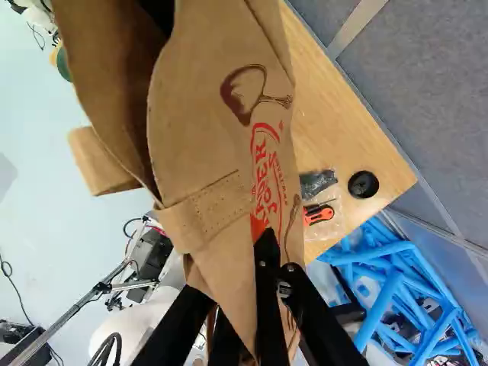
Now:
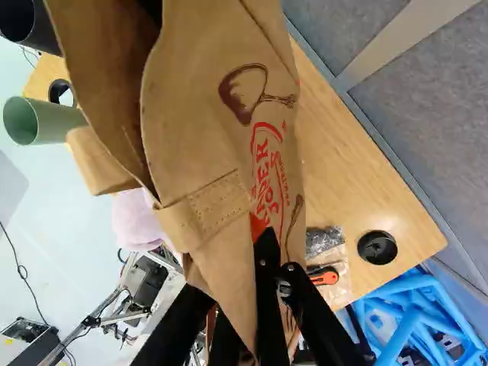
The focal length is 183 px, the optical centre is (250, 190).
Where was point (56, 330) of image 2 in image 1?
[43, 330]
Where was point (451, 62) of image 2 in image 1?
[404, 17]
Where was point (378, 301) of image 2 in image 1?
[364, 268]
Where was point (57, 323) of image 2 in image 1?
[44, 322]
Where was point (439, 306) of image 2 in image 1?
[417, 270]
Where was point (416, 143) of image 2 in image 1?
[388, 93]
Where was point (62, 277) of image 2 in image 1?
[51, 271]
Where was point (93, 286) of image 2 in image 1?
[85, 278]
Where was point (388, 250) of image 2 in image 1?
[372, 186]
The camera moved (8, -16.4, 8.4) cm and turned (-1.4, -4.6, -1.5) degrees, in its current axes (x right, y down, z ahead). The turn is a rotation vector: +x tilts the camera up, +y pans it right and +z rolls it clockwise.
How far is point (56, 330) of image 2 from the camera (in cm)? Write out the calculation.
Match in image 1: (43, 330)
Lens distortion: too large to triangulate
Depth ≈ 179.2 cm
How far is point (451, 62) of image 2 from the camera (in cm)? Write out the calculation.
Match in image 1: (404, 17)
Lens distortion: too large to triangulate
Depth ≈ 19.0 cm
